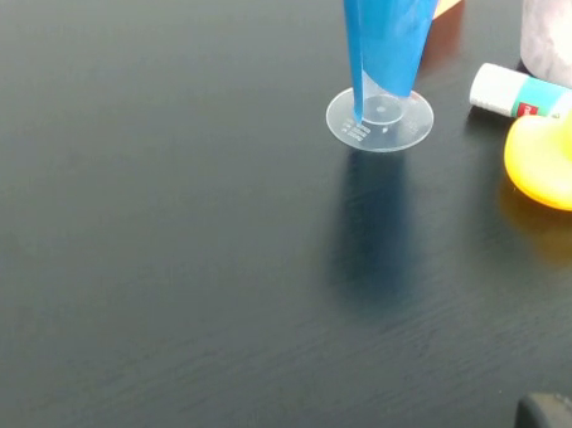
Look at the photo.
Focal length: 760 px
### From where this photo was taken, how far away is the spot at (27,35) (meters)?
0.445 m.

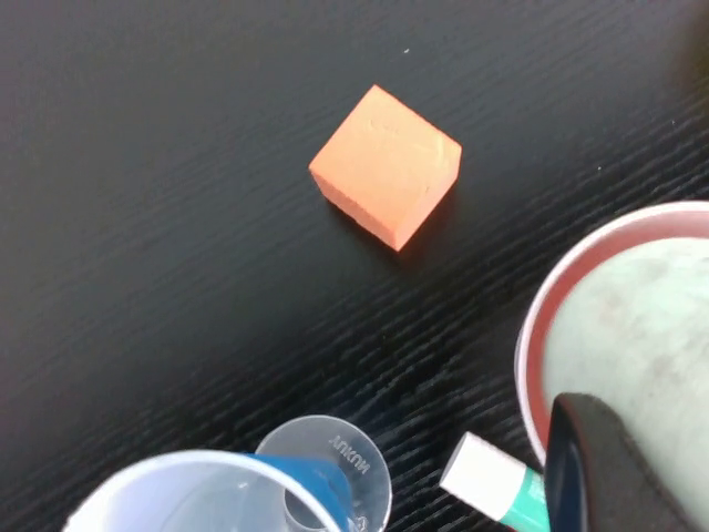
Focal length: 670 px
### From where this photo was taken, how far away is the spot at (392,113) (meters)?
0.224 m.

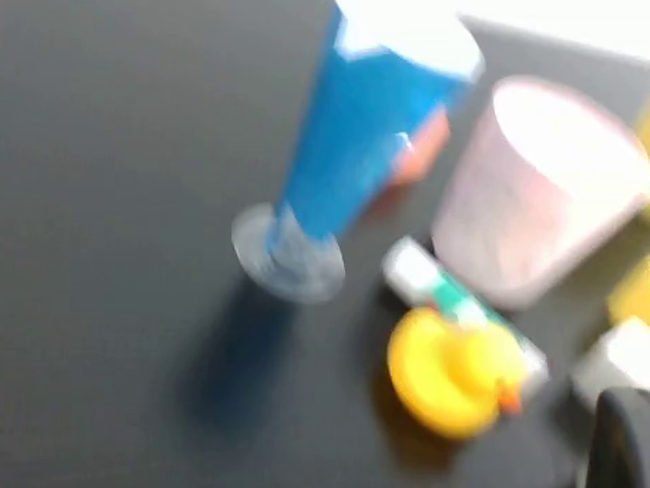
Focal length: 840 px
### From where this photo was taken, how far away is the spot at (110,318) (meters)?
0.307 m.

